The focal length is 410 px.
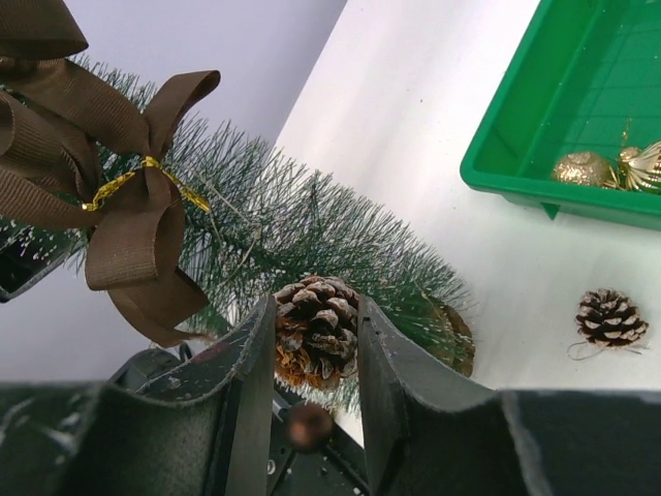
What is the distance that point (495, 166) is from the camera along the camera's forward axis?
0.33m

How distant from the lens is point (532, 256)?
31.6cm

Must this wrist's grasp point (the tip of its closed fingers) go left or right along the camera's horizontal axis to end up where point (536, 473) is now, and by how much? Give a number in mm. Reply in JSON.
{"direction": "right", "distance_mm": 19}

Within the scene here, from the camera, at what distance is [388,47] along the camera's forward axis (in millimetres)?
555

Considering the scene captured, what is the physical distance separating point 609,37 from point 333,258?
0.32 m

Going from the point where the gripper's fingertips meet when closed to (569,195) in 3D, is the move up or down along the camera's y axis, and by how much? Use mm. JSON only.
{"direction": "up", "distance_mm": 55}

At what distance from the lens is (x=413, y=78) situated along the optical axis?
494 mm

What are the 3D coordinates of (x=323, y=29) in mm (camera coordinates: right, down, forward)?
(-12, -417, 756)

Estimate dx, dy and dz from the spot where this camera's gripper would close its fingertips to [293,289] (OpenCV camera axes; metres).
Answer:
(-0.009, -0.007, -0.007)

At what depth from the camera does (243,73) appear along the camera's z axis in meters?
0.69

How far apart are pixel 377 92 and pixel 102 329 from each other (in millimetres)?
561

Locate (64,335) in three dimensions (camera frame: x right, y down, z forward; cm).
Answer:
(-41.2, 13.0, 62.1)

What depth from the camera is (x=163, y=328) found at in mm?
169

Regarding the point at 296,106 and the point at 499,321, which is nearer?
the point at 499,321

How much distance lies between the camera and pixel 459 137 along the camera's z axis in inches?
16.21

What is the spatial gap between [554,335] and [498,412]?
29.4 cm

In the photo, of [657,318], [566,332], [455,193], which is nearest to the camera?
[657,318]

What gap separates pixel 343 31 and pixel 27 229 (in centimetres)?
59.6

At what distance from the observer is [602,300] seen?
9.73 inches

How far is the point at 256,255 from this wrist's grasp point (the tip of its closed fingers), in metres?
0.08

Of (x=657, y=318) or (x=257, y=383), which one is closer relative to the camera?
(x=257, y=383)

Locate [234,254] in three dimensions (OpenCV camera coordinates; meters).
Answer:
(-0.051, 0.002, 0.218)

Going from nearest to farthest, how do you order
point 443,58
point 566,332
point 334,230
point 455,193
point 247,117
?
point 334,230 → point 566,332 → point 455,193 → point 443,58 → point 247,117

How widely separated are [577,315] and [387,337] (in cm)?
21.5

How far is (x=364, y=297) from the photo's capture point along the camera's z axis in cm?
14.3

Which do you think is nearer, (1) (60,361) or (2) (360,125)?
(2) (360,125)

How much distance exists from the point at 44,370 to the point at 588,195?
2.415 feet
